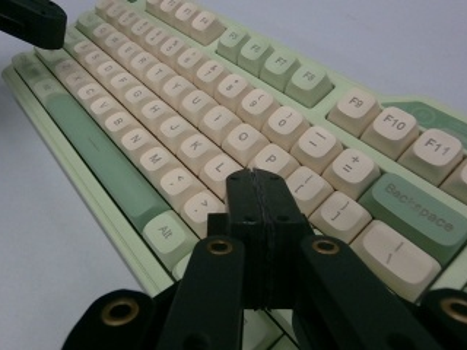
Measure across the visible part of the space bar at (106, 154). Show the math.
True span ≈ 1.7 cm
Opposite edges: (90, 168), (116, 147)
Span in the image = √((116 - 90)² + (168 - 147)²) = 33 px
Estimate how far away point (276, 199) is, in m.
0.082
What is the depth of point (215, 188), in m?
0.144
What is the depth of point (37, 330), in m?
0.148
